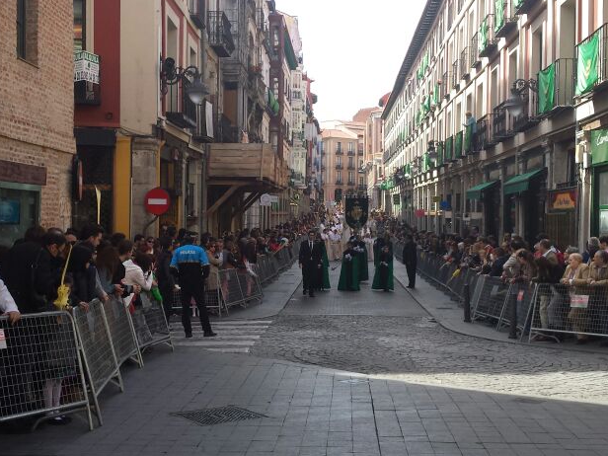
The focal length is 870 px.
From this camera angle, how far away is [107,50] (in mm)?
21322

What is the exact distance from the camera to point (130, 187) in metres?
21.3

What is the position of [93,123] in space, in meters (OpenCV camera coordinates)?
(-5.11, -2.53, 21.20)

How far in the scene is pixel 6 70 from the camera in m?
11.9

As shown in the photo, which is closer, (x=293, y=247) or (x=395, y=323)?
(x=395, y=323)

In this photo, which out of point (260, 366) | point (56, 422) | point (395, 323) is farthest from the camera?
point (395, 323)

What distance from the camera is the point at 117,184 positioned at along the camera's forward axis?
838 inches

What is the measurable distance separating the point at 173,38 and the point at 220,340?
13.4 metres

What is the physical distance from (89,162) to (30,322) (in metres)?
14.8

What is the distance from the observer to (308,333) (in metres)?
14.3

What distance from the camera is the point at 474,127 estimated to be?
32.4m

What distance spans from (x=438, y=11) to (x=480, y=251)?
2987 cm

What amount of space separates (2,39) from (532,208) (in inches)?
700

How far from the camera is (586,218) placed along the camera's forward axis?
63.8ft

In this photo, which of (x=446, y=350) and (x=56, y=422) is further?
(x=446, y=350)

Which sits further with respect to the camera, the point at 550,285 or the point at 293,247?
the point at 293,247

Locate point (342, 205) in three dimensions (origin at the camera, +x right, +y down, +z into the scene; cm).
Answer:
(333, -195, 7591)

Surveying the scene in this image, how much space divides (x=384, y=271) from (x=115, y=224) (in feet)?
23.1

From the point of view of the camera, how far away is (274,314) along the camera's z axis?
17210 millimetres

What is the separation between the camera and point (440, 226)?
46.4 metres

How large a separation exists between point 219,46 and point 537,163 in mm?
12052

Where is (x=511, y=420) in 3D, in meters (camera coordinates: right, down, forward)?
(1.76, 1.63, 7.34)

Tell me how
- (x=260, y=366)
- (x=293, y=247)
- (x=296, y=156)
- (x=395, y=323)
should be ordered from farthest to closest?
(x=296, y=156) → (x=293, y=247) → (x=395, y=323) → (x=260, y=366)
